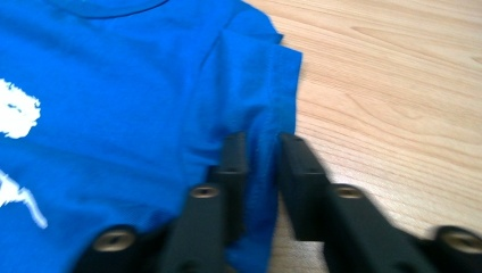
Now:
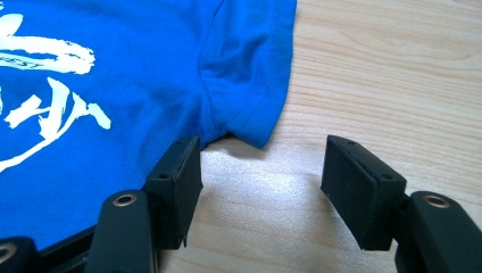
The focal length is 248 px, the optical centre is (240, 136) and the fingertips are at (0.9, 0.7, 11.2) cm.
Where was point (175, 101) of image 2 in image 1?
[140, 198]
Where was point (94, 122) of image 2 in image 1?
[28, 213]
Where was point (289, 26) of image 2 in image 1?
[291, 90]
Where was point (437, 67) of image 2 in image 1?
[459, 154]
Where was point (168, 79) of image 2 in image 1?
[135, 156]
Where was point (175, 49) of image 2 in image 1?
[148, 111]
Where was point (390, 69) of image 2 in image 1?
[404, 154]
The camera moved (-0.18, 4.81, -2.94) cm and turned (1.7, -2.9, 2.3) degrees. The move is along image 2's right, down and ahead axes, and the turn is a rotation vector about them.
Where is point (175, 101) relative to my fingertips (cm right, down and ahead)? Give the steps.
Match in image 1: (140, 198)
Lens distortion: small
Without the rotation = (140, 198) rotated by (-1.7, 2.9, -2.3) degrees = (156, 208)
Parallax in y = 208 - 101 = 107 px
Pixels from centre = 208 - 136 = 72 px
Depth = (focal length * move down - pixels from centre * move ahead) / parallax = (248 * 4.81 - 72 * (-2.94)) / 107 = (1192.88 - (-211.68)) / 107 = 1404.56 / 107 = 13.1 cm
Right of the camera = (x - centre x) * depth / focal length = (175 - 240) * 13.1 / 248 = -3.4 cm
Down from the camera = (y - centre y) * depth / focal length = (101 - 136) * 13.1 / 248 = -1.8 cm
From the fingertips = (right, down, depth) - fingertips = (-3.4, -1.8, 13.1) - (0.9, 0.7, 11.2) = (-4.3, -2.5, 1.9) cm
Is that point where the fingertips would close? no
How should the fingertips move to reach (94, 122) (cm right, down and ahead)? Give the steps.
Match in image 1: (28, 213)
Lens distortion: small
Without the rotation = (28, 213) rotated by (-1.7, 2.9, -2.3) degrees = (50, 226)
Parallax in y = 226 - 122 = 104 px
Pixels from centre = 226 - 136 = 90 px
Depth = (focal length * move down - pixels from centre * move ahead) / parallax = (248 * 4.81 - 90 * (-2.94)) / 104 = (1192.88 - (-264.6)) / 104 = 1457.48 / 104 = 14.0 cm
Right of the camera = (x - centre x) * depth / focal length = (94 - 240) * 14.0 / 248 = -8.2 cm
Down from the camera = (y - centre y) * depth / focal length = (122 - 136) * 14.0 / 248 = -0.8 cm
From the fingertips = (right, down, depth) - fingertips = (-8.2, -0.8, 14.0) - (0.9, 0.7, 11.2) = (-9.1, -1.5, 2.8) cm
Is that point where the fingertips would close? no
